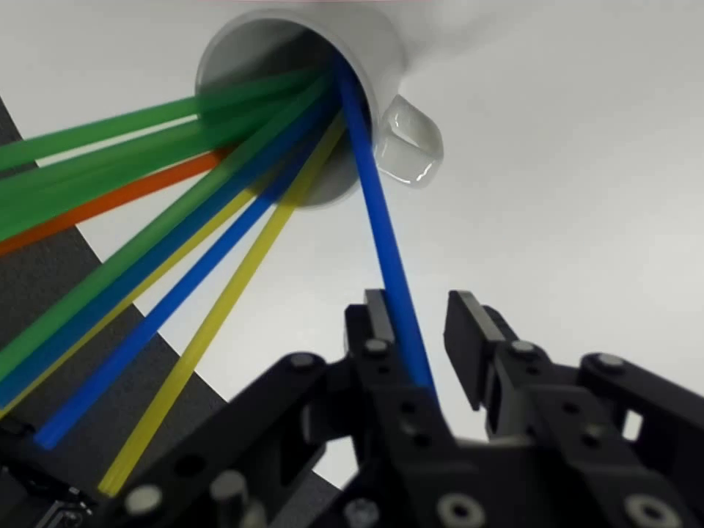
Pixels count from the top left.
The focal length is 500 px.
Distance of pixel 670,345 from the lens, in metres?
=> 0.352 m
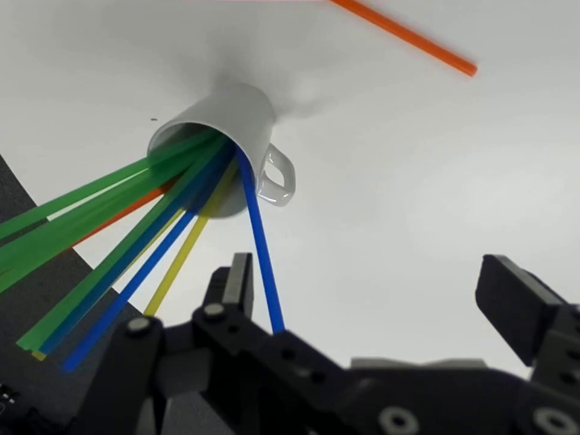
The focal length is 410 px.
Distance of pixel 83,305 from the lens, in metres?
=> 0.261 m
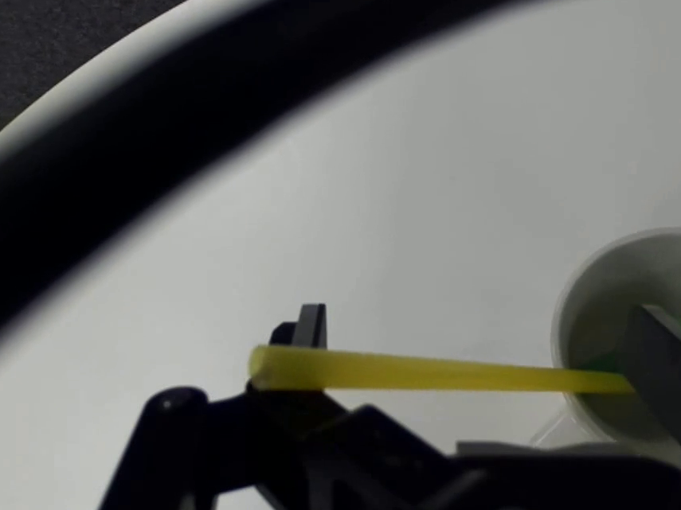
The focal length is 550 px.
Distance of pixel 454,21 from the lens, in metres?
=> 0.376 m
